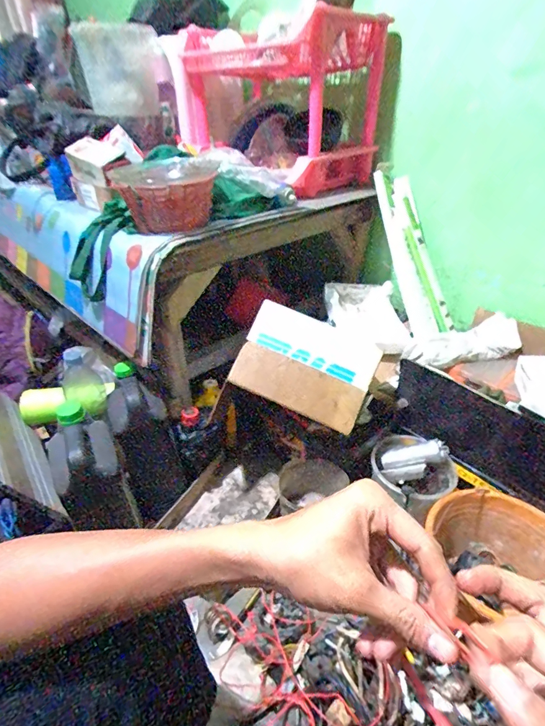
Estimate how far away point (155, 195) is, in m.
0.738
